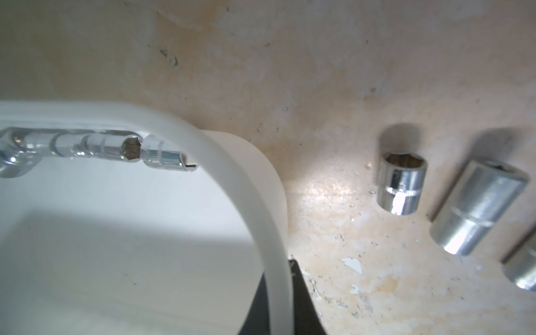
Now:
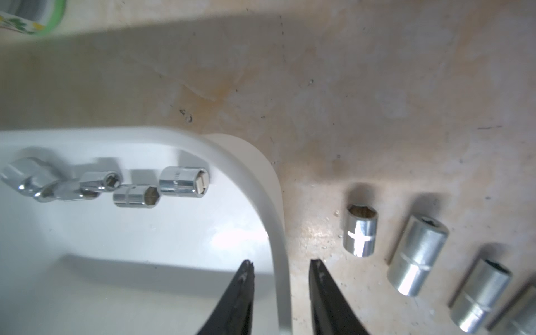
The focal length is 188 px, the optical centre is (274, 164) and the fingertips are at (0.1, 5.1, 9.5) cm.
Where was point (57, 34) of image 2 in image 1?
out of view
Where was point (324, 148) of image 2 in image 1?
[353, 79]
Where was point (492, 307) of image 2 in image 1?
out of view
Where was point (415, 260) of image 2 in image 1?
[473, 215]
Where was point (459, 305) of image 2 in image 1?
[519, 261]
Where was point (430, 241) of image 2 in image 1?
[501, 191]
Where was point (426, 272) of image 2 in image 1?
[487, 228]
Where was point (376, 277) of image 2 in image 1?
[414, 234]
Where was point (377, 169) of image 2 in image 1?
[428, 102]
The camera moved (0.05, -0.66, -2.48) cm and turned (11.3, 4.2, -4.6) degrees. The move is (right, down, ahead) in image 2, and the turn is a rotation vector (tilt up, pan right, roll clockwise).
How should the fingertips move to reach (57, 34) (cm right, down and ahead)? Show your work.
Match in image 1: out of view, so can't triangulate
Depth by eye ≈ 13.1 cm
Right of the camera ≈ -15.2 cm
Down from the camera ≈ -8.4 cm
Offset = (right, down, depth) - fingertips = (-15.2, -8.4, 13.1) - (0.1, 5.1, 9.5) = (-15.3, -13.5, 3.6) cm
Would the fingertips close on that exact spot? no
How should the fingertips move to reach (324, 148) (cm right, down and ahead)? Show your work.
Match in image 1: (353, 79)
Lens distortion: small, but non-square pixels can throw off triangulation
Depth by eye ≈ 12.4 cm
Right of the camera = (x - centre x) * depth / focal length = (324 - 274) * 12.4 / 188 = 3.3 cm
Down from the camera = (y - centre y) * depth / focal length = (148 - 164) * 12.4 / 188 = -1.1 cm
Offset = (right, down, depth) - fingertips = (3.3, -1.1, 12.4) - (0.1, 5.1, 9.5) = (3.2, -6.2, 2.9) cm
Would the fingertips close on that exact spot? no
